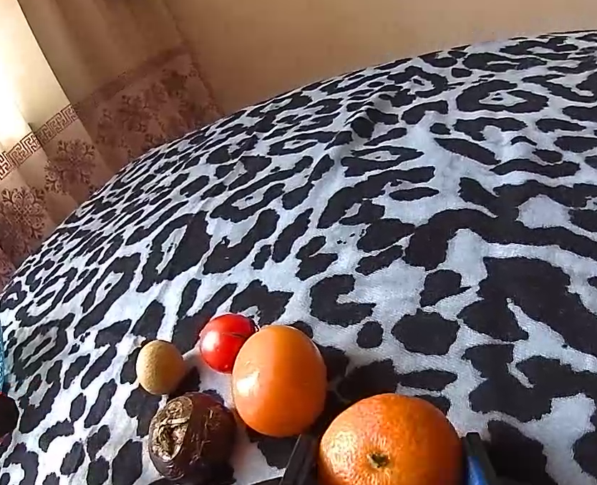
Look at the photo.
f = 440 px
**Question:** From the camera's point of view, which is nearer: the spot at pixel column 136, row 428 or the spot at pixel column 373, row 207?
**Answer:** The spot at pixel column 136, row 428, by the look of it.

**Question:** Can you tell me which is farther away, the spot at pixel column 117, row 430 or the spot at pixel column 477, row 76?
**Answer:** The spot at pixel column 477, row 76 is further away.

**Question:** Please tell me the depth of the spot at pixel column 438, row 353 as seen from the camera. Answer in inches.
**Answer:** Roughly 6.1 inches.

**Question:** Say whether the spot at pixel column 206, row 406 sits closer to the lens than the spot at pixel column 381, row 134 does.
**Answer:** Yes

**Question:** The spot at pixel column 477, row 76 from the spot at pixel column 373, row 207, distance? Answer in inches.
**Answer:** It's about 8.3 inches.

